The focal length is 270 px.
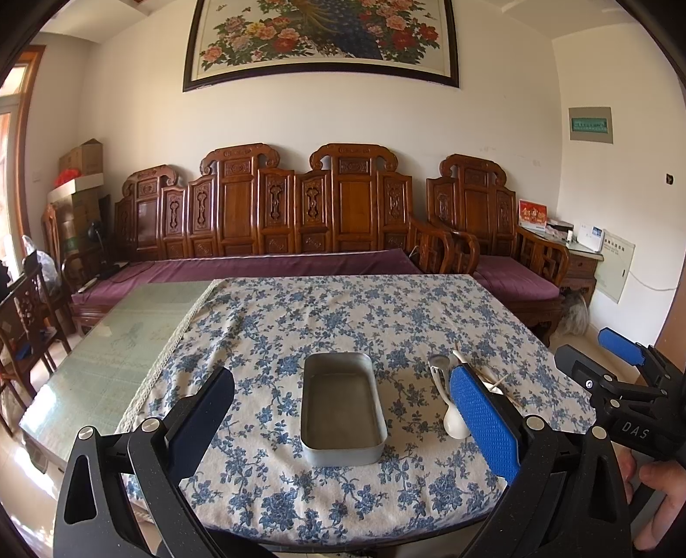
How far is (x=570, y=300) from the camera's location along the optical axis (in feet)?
4.476

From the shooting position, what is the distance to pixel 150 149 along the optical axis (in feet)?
4.451

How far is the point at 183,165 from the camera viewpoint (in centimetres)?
144.1

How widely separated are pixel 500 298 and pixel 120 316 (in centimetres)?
154.1

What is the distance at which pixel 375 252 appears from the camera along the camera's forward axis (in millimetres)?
1559

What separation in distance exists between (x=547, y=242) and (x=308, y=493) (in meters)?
1.696

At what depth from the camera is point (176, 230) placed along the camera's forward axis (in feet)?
4.914

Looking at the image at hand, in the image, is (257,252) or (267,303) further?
(257,252)

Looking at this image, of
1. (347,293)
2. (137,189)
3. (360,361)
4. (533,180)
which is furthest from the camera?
(533,180)

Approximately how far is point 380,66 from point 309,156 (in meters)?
0.768

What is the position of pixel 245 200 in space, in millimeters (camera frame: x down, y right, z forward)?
(-481, -587, 1503)

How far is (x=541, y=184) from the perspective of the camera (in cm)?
158.3

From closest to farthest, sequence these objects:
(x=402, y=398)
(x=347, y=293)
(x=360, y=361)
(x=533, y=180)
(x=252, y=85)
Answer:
(x=402, y=398) → (x=360, y=361) → (x=347, y=293) → (x=252, y=85) → (x=533, y=180)

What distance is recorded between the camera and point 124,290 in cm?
106.3

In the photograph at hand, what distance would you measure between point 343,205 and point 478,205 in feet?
2.961

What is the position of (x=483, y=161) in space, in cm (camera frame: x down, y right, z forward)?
(-80.6, 94.3, 150.5)

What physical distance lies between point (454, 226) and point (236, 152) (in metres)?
1.445

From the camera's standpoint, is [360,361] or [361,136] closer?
[360,361]

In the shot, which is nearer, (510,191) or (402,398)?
(402,398)

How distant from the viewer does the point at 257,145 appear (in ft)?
4.662

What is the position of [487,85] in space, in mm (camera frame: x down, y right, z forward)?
(-1384, 1014, 1320)

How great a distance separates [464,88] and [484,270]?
125.5 cm

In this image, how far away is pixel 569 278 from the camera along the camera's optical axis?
124.2cm
